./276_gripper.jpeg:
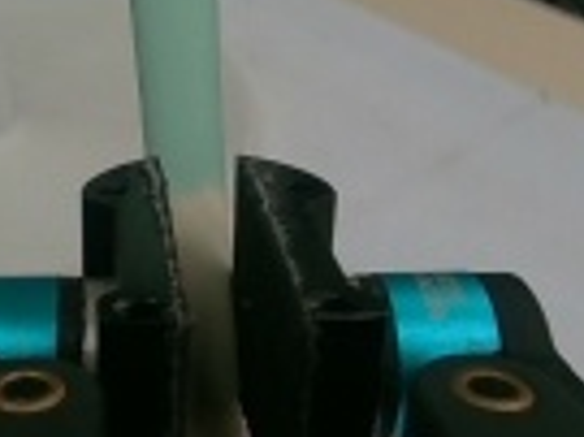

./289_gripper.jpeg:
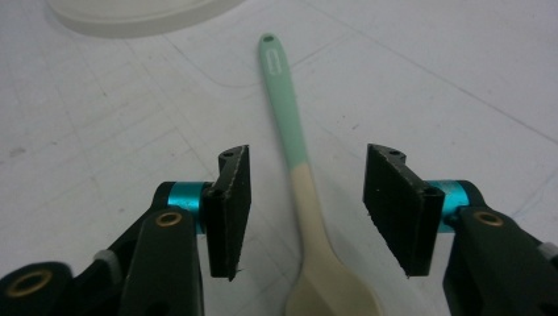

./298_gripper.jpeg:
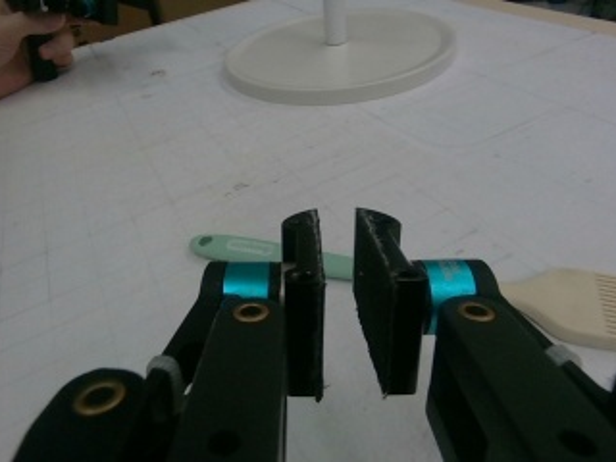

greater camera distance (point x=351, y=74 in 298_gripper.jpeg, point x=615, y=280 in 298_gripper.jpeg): point x=351, y=74 in 298_gripper.jpeg
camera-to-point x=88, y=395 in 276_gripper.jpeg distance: 6 cm
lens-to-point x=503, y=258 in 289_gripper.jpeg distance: 5 cm
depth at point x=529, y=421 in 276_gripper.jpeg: 7 cm
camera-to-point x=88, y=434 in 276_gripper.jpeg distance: 6 cm
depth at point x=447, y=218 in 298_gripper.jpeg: 21 cm
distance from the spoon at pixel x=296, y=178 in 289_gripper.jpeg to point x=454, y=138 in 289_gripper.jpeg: 8 cm
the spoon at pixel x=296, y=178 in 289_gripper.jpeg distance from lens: 13 cm
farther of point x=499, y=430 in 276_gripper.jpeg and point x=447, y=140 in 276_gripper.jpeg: point x=447, y=140 in 276_gripper.jpeg
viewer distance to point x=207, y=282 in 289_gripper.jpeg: 11 cm
